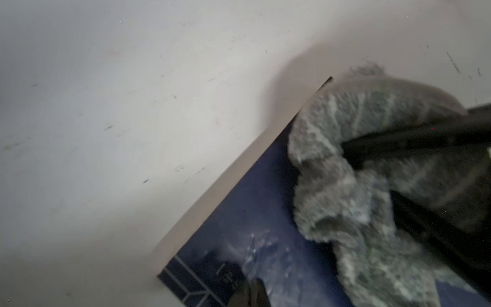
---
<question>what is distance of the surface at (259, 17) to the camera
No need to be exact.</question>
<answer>6in</answer>
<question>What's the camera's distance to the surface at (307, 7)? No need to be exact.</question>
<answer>6in</answer>
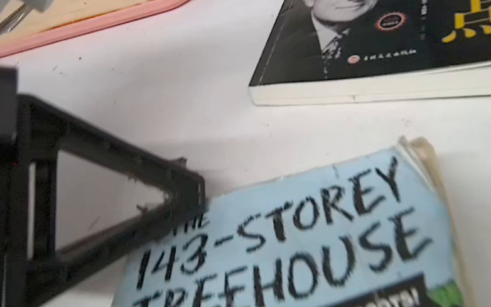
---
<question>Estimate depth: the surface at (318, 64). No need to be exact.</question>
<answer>9in</answer>
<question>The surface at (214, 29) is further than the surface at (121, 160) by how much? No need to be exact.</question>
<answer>6in</answer>
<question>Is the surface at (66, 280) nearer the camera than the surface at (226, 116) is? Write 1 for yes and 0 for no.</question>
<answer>1</answer>
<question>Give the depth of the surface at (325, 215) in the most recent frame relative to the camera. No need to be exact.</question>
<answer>6in</answer>
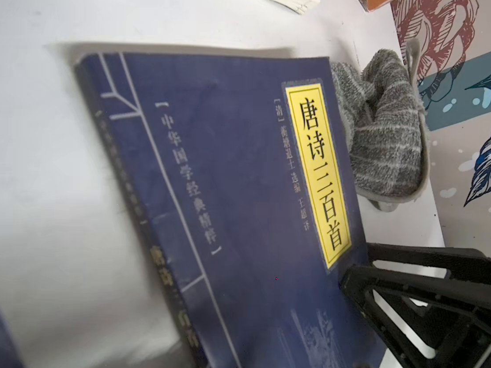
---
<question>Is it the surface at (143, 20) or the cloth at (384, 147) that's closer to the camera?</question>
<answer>the surface at (143, 20)</answer>
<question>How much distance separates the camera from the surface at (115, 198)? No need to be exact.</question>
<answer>4in</answer>
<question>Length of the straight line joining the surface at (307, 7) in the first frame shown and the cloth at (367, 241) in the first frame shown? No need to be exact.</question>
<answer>5in</answer>
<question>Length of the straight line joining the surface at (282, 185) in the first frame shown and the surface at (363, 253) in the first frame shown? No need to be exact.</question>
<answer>2in</answer>
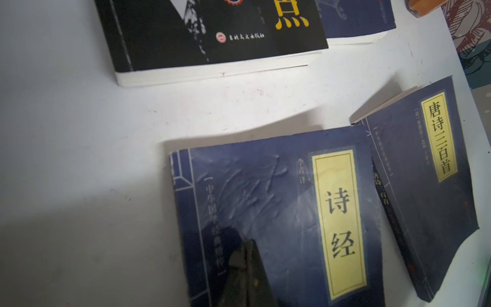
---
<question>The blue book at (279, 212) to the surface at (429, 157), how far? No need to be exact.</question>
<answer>8in</answer>
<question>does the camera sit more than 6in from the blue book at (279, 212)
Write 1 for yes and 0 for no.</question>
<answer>0</answer>
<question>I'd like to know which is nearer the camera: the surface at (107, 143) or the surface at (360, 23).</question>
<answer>the surface at (107, 143)</answer>
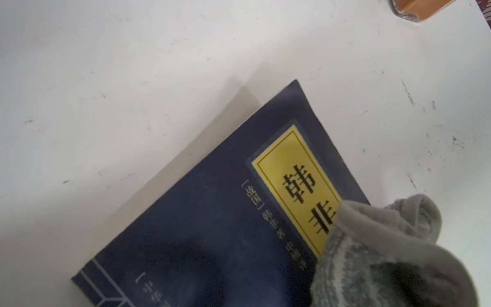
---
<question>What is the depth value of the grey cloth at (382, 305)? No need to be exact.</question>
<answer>4in</answer>
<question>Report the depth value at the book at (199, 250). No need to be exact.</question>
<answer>4in</answer>
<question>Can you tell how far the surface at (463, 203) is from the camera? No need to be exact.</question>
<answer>10in</answer>
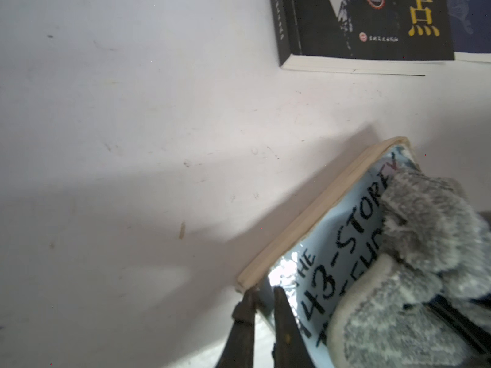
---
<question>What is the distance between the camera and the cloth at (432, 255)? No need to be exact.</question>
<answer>3in</answer>
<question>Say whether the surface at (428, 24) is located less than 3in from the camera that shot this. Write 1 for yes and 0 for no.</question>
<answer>0</answer>
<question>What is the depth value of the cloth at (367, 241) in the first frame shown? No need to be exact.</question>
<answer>4in</answer>
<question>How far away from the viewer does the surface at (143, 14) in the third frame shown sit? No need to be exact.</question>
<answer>4in</answer>
